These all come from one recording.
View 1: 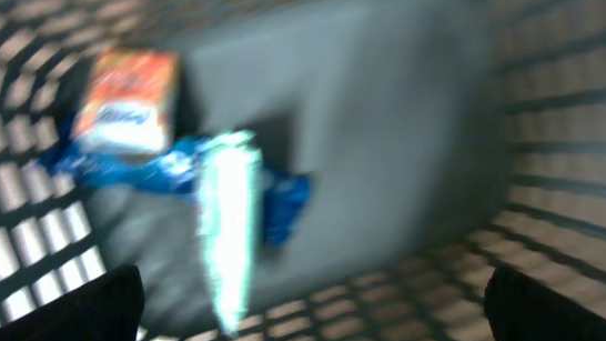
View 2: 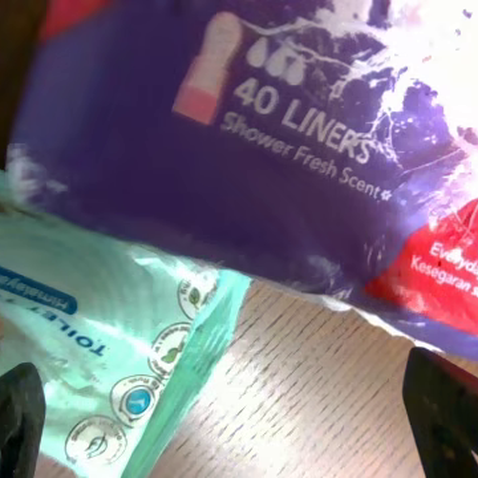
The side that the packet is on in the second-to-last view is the left.
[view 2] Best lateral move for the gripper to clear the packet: left.
